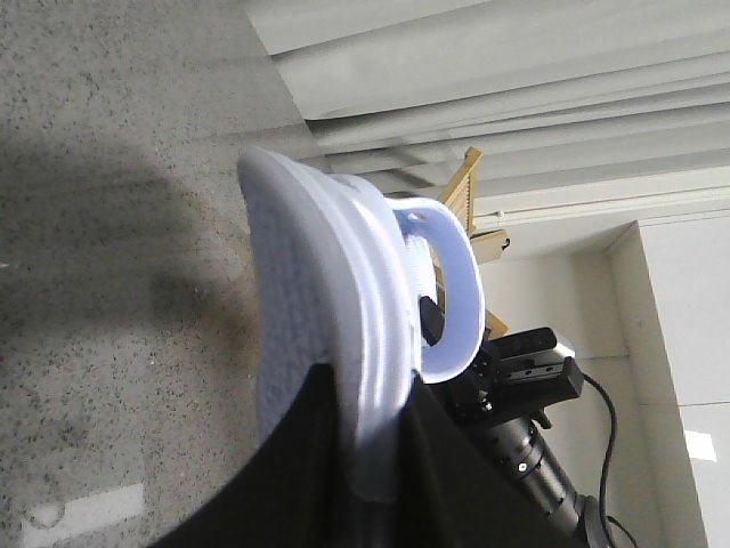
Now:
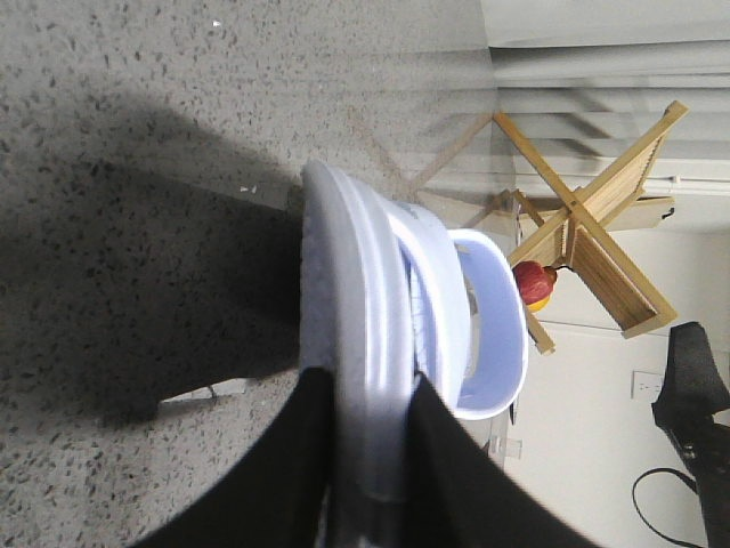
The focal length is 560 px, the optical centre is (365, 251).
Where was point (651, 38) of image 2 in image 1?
[437, 98]
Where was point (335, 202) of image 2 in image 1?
moved
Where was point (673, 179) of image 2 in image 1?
[498, 214]
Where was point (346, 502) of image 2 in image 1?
moved
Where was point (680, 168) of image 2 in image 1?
[498, 203]
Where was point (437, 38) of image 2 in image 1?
[235, 117]
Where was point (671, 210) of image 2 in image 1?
[507, 241]
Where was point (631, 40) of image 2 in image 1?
[422, 101]
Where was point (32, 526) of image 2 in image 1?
out of view
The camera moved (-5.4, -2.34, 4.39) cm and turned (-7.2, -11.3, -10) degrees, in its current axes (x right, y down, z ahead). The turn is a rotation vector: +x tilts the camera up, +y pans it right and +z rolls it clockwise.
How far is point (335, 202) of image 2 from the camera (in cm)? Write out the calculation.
In image 1: it moved, so can't triangulate
Depth ≈ 11.5 cm
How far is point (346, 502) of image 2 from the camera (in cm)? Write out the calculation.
In image 1: it moved, so can't triangulate
Depth ≈ 9.0 cm
